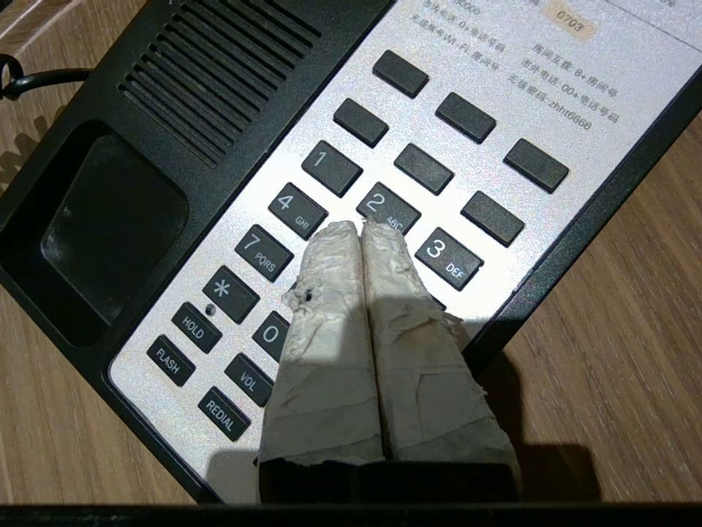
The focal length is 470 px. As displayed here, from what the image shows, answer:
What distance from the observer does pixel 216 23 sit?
0.146 m

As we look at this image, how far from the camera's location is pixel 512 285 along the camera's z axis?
12.3 cm

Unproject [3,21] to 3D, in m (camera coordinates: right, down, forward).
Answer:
(-0.165, -0.115, 0.209)

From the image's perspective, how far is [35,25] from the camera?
210 mm

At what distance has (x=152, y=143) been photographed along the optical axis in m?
0.144

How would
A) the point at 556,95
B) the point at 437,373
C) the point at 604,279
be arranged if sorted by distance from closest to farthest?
the point at 437,373
the point at 556,95
the point at 604,279

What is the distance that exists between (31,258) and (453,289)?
0.471 feet

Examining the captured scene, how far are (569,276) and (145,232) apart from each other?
0.477 feet

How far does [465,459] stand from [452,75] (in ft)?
0.339

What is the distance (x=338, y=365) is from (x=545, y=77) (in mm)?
99

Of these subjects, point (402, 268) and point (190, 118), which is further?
point (190, 118)

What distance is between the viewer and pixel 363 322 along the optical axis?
87 mm

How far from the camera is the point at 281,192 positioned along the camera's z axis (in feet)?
0.443

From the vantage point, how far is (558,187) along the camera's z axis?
4.90 inches

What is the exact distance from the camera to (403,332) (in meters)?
0.085

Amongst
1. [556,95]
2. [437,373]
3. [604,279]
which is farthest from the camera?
[604,279]

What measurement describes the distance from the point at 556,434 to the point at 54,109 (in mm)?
237

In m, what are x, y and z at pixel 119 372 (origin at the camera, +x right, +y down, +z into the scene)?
(-0.071, 0.033, 0.138)

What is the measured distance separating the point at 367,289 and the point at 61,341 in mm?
108

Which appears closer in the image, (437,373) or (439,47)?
(437,373)

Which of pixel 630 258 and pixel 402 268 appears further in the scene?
pixel 630 258

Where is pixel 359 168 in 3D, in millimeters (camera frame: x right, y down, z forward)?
(2, -26, 132)

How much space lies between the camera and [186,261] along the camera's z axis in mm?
139
